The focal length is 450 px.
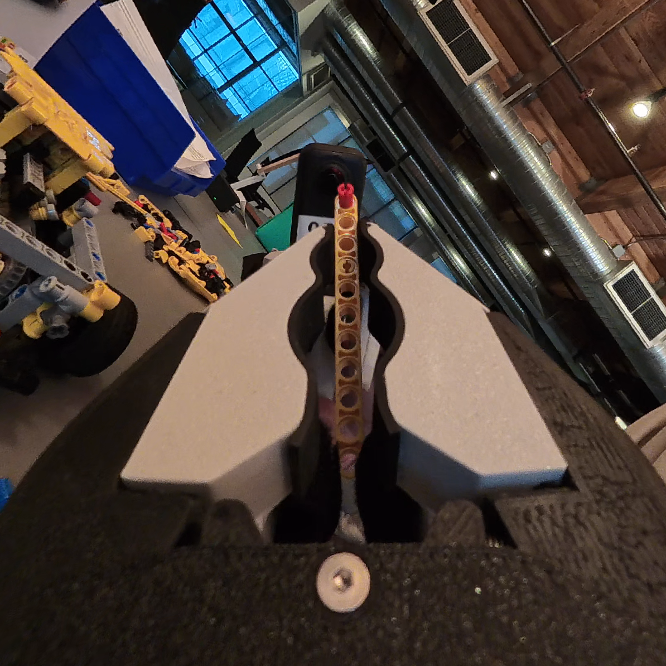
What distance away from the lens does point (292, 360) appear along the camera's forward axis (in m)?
0.085

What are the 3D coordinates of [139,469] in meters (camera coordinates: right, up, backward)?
(-0.028, -0.019, -0.070)

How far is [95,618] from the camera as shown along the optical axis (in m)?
0.053

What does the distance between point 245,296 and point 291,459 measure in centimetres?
4.1

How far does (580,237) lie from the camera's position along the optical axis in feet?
11.866

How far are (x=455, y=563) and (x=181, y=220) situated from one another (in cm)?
67.6

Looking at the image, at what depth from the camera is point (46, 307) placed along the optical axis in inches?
7.20

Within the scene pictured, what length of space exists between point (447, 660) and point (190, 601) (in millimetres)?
27

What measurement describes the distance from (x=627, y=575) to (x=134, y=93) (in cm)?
59.6

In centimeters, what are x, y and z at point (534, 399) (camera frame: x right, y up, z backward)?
(3.4, -1.0, -7.7)

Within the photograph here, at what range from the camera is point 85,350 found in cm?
20.5

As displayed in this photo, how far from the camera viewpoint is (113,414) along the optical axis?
0.078 m

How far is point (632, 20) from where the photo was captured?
2614 millimetres

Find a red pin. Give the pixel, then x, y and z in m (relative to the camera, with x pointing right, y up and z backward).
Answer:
(343, 189), at (0.004, 0.046, -0.136)

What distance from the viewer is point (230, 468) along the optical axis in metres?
0.069
